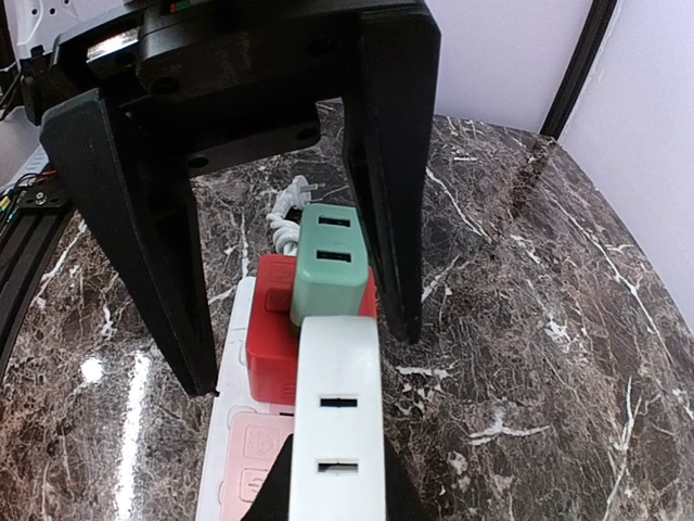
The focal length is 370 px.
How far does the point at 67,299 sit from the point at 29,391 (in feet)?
0.275

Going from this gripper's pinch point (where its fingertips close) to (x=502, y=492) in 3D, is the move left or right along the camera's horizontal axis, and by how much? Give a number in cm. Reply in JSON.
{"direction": "right", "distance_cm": 10.9}

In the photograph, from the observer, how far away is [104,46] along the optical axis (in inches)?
2.84

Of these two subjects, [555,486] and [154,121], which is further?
[555,486]

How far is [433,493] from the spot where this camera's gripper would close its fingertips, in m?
0.149

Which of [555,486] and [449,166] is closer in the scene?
[555,486]

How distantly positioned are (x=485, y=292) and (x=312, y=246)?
228 mm

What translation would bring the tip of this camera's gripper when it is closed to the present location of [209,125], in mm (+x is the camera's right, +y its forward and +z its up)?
(-41, 16, 95)

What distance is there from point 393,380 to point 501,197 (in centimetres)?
28.5

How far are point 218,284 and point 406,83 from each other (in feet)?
0.790

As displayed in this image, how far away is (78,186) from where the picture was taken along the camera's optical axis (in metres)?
0.068

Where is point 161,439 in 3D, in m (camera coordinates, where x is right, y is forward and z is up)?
(-0.109, 0.196, -0.110)

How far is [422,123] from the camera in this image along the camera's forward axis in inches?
2.96

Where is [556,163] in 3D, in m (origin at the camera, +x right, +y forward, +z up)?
(0.357, 0.516, 0.159)

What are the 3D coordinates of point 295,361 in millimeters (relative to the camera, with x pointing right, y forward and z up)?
(-18, 156, -43)

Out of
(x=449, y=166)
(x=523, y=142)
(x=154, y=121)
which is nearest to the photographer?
(x=154, y=121)

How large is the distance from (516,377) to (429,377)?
74 mm

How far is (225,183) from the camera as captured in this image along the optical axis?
0.364 metres

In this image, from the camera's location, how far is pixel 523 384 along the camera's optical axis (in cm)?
25.3

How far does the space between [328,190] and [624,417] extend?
1.179 feet

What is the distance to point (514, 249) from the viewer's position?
35.6 cm

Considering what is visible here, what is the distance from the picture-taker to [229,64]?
2.99 inches

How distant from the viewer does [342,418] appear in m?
0.064

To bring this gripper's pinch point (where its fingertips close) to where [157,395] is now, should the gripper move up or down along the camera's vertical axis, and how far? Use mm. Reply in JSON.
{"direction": "down", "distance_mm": 36}

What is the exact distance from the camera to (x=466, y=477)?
0.203 m

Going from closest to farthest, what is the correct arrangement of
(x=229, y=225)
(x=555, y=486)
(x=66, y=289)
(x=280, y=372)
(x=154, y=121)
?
(x=154, y=121) < (x=280, y=372) < (x=555, y=486) < (x=66, y=289) < (x=229, y=225)

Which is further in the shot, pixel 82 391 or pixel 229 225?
pixel 229 225
